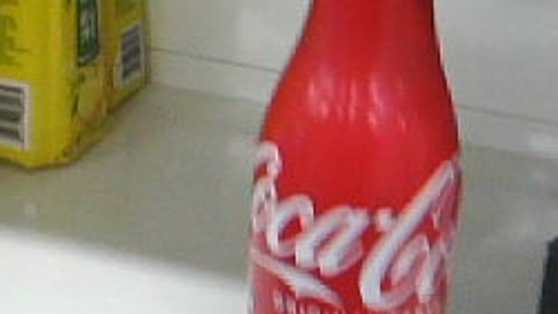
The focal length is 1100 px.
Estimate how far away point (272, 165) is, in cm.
26.2
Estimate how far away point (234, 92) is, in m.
0.587
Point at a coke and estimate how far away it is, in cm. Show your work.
Location: (354, 230)
Edges: (253, 203), (456, 220)
Size in pixels = √((456 − 253)² + (220 − 203)²) = 204 px
True size ≈ 4.9 cm
Distance = focal length × true size ÷ size in pixels = 1100 × 4.9 ÷ 204 = 26.4 cm
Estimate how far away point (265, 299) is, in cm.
27.2
